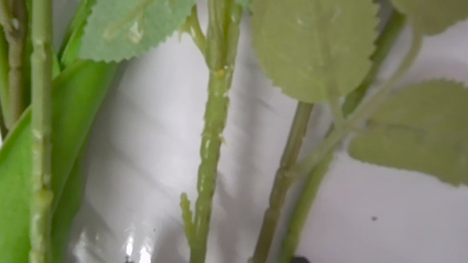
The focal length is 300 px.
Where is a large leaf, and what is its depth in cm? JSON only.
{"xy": [438, 129], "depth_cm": 8.1}
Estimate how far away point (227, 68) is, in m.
0.09
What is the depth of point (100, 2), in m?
0.07
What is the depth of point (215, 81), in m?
0.09
